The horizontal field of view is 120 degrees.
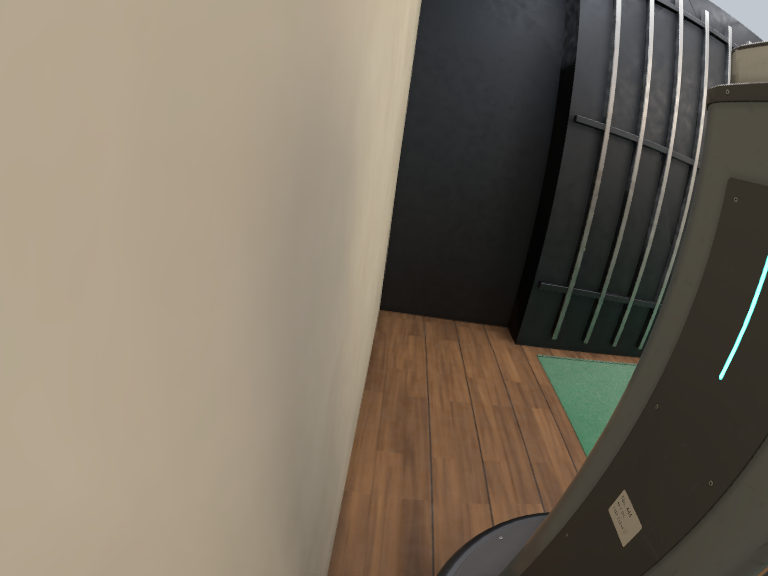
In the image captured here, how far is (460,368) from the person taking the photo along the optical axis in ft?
5.369

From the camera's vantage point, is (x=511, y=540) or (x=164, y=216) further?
(x=511, y=540)

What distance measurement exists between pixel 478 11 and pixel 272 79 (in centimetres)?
197.2

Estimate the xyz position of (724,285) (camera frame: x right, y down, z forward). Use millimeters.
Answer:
(242, -2, 181)

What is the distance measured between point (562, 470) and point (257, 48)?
1.383 meters

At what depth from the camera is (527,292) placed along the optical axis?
1840mm

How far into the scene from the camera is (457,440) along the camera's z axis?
119.8 centimetres

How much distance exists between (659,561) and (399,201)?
1829mm

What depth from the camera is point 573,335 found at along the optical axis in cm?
186.3

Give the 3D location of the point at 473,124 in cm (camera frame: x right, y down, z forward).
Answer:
(45.2, -82.7, 169.0)

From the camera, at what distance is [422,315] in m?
2.100

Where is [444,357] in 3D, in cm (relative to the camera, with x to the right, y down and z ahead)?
(28.9, 33.2, 171.1)

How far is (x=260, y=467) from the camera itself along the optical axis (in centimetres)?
15.3

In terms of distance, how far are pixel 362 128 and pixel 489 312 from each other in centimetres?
187.0

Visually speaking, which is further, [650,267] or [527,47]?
[650,267]

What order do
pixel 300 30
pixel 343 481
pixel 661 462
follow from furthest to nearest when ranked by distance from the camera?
pixel 343 481, pixel 661 462, pixel 300 30

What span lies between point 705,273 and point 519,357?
1685 mm

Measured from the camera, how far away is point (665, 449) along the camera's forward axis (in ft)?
0.692

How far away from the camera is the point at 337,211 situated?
274 mm

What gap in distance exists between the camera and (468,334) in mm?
1958

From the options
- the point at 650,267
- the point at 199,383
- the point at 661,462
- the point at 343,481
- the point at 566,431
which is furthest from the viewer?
the point at 650,267

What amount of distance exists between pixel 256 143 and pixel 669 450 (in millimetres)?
332

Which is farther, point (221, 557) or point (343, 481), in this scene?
point (343, 481)
